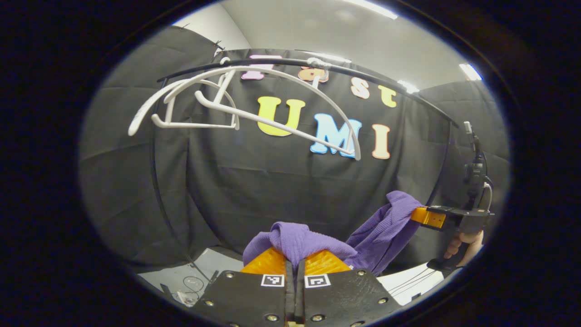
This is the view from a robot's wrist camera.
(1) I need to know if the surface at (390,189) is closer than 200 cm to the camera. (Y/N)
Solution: Y
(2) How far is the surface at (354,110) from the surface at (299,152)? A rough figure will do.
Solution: Roughly 55 cm in a straight line.
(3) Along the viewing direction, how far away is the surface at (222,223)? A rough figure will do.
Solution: 89 cm or so.
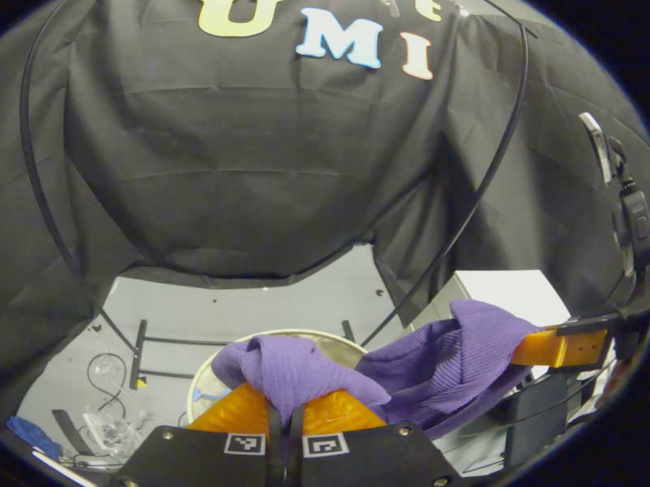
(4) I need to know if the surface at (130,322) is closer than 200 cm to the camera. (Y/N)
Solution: Y
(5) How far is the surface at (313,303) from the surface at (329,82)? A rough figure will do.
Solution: Roughly 99 cm in a straight line.
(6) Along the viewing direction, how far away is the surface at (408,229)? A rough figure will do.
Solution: 133 cm or so.
